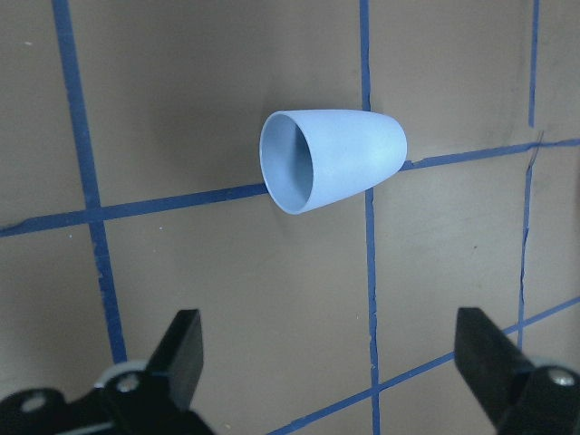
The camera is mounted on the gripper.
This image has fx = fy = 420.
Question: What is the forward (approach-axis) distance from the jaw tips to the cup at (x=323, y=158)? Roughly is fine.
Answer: 6 in

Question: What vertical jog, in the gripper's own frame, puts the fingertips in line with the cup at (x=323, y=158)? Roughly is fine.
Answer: 2 in up

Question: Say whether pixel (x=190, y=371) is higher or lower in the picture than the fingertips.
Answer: lower

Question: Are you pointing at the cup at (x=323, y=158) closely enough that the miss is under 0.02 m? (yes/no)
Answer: no

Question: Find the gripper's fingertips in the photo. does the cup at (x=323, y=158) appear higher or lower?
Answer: higher

